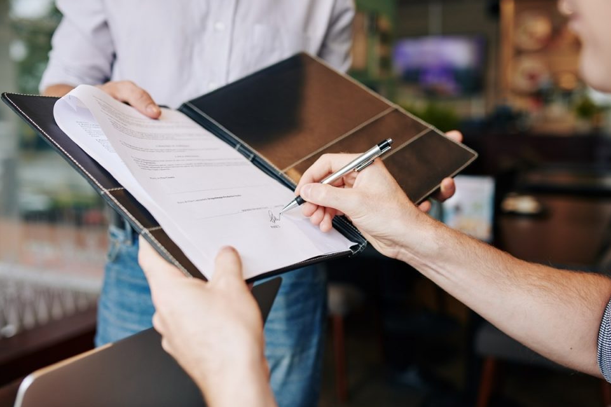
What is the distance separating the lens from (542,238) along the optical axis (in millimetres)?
2138

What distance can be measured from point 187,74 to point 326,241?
467 mm

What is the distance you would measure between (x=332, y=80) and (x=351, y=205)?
30 centimetres

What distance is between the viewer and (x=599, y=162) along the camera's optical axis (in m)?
5.19

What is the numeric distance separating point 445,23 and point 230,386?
828cm

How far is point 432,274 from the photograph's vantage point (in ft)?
2.62

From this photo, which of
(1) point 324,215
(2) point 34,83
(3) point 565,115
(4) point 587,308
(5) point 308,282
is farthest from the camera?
(3) point 565,115

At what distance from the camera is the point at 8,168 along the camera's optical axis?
2199 millimetres

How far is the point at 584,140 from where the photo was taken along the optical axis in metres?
5.37

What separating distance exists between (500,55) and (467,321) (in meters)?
6.53

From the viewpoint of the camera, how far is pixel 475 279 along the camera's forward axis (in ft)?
2.62

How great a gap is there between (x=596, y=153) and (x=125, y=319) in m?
5.44

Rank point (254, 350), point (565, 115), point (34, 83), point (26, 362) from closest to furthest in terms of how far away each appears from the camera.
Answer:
point (254, 350), point (26, 362), point (34, 83), point (565, 115)

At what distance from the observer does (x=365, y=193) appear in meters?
0.69

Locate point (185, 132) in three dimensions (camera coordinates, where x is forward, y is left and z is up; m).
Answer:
(0.76, 0.17, 0.10)

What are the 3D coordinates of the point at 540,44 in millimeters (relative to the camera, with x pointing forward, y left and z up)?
(7381, -3145, 2121)

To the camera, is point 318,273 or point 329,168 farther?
point 318,273

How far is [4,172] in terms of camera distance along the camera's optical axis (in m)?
2.18

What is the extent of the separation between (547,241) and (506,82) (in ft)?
20.2

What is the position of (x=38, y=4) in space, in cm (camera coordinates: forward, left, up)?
(207, 100, 75)

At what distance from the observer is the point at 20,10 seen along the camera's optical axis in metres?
2.03

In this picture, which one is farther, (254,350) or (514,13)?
(514,13)

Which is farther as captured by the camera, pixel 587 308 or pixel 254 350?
pixel 587 308
